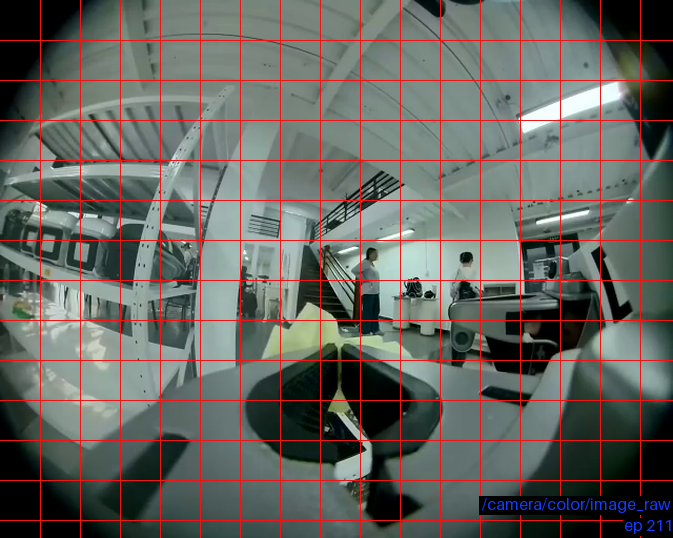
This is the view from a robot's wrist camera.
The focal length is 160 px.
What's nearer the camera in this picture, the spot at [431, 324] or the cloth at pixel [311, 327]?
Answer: the cloth at pixel [311, 327]
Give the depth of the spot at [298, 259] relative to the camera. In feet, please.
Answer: It's 10.0 feet away.
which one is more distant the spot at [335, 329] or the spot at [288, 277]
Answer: The spot at [288, 277], I'd say.
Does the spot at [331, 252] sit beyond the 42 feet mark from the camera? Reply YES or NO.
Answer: NO
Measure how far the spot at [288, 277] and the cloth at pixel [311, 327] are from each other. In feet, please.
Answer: About 11.0 feet apart.
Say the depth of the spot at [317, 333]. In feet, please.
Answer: 0.4 feet or so.
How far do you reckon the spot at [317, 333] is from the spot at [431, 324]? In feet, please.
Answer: About 11.2 feet apart.
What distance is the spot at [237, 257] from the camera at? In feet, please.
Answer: It's about 3.0 feet away.
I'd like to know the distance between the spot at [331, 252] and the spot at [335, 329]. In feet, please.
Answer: Best guess: 18.7 feet.
